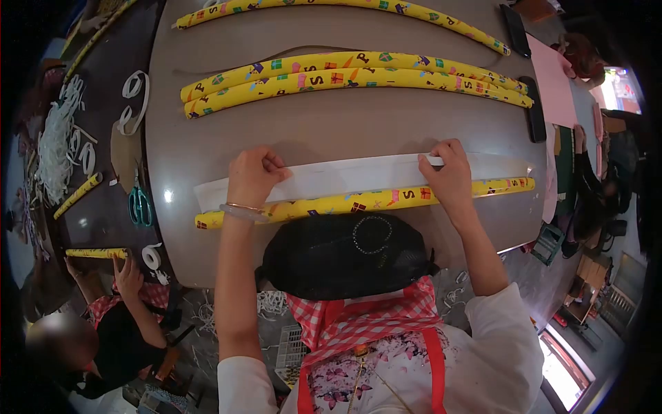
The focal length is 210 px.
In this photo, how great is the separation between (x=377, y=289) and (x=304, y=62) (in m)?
0.368

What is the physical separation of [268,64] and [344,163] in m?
0.196

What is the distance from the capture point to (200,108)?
0.267 meters

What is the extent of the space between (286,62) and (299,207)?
22.2 centimetres

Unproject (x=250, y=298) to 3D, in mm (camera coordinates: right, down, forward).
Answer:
(-107, 120, 250)

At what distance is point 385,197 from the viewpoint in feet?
1.024

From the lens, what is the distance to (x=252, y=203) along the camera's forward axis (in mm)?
244

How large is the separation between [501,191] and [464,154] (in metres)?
0.136

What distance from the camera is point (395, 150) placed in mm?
320

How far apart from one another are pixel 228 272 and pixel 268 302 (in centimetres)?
121.7

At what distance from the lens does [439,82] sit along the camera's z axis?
0.879ft

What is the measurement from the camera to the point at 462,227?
269mm

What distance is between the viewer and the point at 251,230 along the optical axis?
239 mm

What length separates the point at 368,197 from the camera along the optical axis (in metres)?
0.314

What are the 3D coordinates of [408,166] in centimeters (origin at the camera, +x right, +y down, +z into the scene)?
(13.1, -6.9, 33.6)

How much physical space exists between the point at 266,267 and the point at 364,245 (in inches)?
6.51

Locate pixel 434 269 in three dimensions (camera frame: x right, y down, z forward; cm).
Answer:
(20.3, 12.0, 36.4)

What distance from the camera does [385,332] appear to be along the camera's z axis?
0.769 feet
